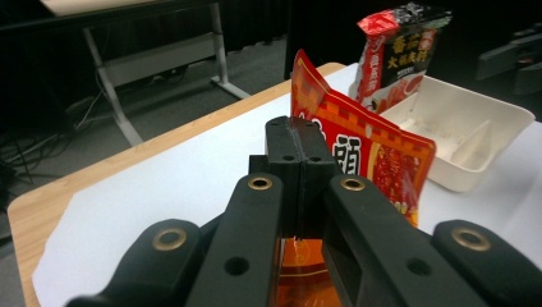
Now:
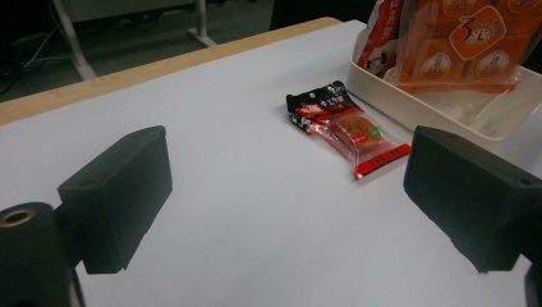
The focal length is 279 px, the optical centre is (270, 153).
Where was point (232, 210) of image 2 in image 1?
hidden
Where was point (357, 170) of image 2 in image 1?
hidden
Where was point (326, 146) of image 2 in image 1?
hidden
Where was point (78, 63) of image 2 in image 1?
[119, 120]
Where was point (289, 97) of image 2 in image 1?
hidden
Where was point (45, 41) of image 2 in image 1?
[92, 104]
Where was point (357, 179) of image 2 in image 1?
hidden
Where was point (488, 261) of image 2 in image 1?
on the gripper
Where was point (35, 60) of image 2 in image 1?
[84, 121]
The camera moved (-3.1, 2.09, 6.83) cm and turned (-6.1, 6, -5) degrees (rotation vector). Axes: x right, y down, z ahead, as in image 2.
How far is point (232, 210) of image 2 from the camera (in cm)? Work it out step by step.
In image 1: hidden, so can't triangulate
Depth ≈ 27.1 cm
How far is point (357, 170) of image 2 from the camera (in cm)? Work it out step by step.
In image 1: hidden, so can't triangulate
Depth ≈ 31.1 cm
